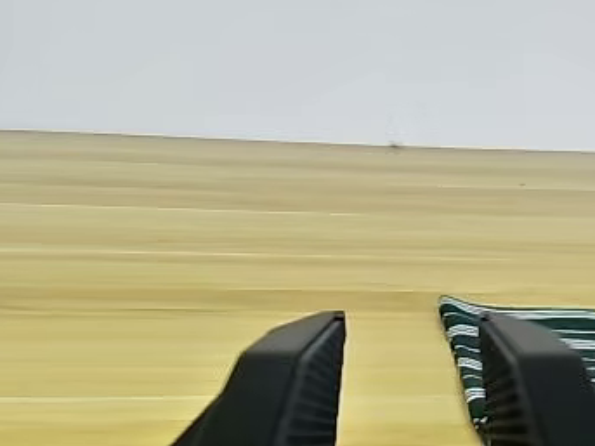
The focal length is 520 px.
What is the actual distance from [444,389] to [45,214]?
0.387 m

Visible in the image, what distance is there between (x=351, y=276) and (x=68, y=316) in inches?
7.16

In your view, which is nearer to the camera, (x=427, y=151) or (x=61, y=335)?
(x=61, y=335)

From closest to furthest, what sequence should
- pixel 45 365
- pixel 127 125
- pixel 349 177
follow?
1. pixel 45 365
2. pixel 349 177
3. pixel 127 125

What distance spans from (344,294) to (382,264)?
0.055 metres

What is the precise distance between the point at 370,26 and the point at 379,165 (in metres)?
0.188

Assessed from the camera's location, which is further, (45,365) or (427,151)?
(427,151)

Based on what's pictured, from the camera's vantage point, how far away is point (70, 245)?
0.444 metres

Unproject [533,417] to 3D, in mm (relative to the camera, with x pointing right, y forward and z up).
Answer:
(28, 58, -24)

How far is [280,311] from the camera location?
34.5 cm

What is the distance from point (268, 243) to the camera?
1.450ft

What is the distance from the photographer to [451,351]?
297 millimetres

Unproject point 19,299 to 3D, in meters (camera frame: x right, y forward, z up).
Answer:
(-0.172, 0.367, -0.050)

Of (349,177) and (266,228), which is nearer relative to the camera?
(266,228)

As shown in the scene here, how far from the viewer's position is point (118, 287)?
1.243 ft

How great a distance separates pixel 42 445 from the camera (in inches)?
9.68

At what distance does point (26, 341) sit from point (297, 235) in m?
0.211

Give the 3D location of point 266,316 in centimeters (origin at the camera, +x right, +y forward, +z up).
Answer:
(-2.0, 34.0, -6.0)

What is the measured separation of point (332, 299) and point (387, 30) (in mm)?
481

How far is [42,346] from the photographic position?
317mm

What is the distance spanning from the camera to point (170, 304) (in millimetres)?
357

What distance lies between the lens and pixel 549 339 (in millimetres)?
73

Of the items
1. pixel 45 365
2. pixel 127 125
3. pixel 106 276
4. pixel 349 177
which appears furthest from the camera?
pixel 127 125
